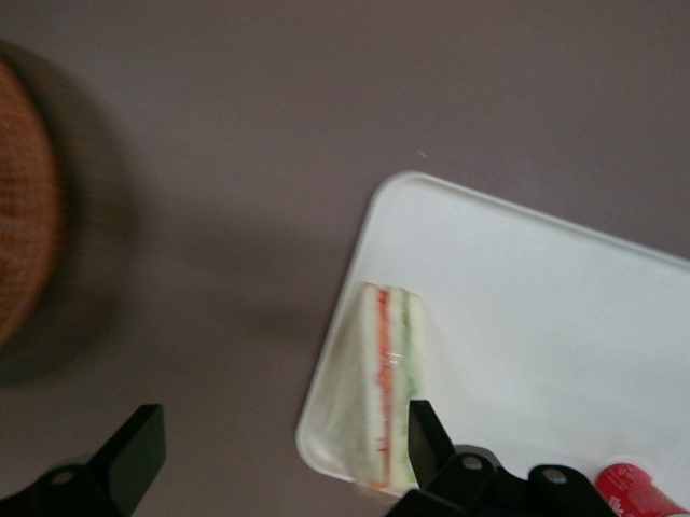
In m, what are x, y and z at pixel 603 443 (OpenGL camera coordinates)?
(0.219, -0.154, -0.356)

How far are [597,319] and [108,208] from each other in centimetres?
41.7

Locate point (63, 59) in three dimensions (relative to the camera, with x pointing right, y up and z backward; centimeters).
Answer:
(-22.9, 16.4, -33.4)

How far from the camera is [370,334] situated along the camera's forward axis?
12.36 inches

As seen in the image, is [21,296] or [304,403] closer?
[21,296]

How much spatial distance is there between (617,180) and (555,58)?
0.355ft

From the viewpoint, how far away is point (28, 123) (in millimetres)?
287

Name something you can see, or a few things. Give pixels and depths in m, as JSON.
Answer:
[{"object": "sandwich", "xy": [386, 389], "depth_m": 0.287}, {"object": "beige tray", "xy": [539, 323], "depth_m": 0.346}, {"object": "round reddish-brown basket", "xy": [22, 205], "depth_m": 0.292}]

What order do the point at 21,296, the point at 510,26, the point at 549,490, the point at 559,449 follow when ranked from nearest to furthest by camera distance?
the point at 549,490 < the point at 21,296 < the point at 510,26 < the point at 559,449

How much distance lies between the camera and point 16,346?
361mm

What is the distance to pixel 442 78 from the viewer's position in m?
0.33

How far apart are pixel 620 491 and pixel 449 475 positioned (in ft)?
1.10

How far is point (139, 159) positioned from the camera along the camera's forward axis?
341mm

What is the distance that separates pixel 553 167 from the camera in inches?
13.14

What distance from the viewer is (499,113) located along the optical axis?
0.33 m

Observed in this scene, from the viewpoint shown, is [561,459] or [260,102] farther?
[561,459]

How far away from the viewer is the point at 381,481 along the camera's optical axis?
25.1 centimetres

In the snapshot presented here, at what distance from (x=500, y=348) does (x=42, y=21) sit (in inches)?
17.89
